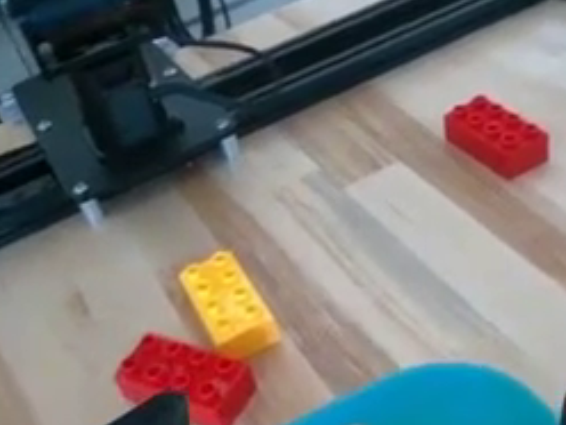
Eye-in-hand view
- Compared with the left side of the image, does the right side show less or more of the red block at pixel (165, 366)?
- less
- If this photo were flipped top-to-bottom, on which side would the red block at pixel (165, 366) appear, left or right?
- left
